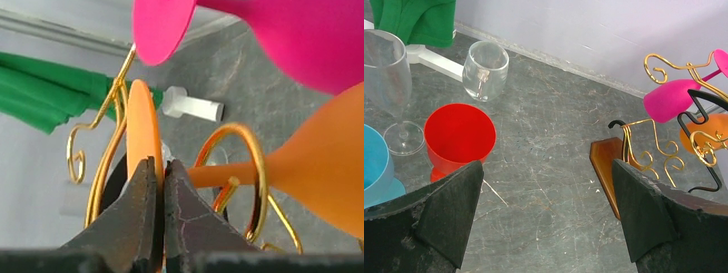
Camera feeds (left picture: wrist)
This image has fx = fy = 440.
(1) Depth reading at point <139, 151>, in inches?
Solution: 6.3 inches.
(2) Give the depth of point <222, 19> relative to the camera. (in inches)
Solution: 28.4 inches.
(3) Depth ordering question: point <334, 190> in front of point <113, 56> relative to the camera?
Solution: Yep.
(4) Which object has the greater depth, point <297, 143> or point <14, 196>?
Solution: Point <14, 196>.
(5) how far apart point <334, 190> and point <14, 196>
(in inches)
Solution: 33.9 inches.
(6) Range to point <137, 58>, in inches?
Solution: 40.4 inches.
